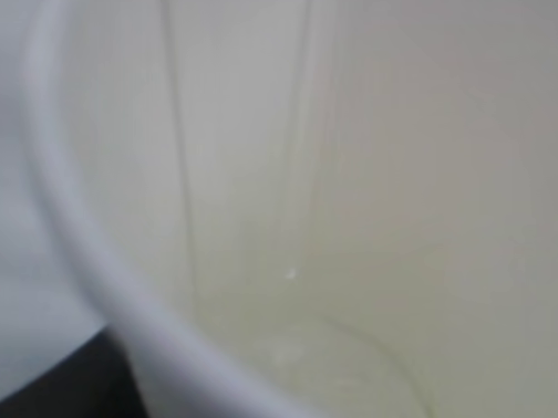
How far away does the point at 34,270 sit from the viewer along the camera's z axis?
20.5 cm

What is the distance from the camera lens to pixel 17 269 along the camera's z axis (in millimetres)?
204

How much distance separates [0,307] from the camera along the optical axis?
0.193m

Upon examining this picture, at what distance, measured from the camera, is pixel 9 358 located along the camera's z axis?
0.596 ft

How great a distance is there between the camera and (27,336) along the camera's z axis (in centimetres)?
18.7

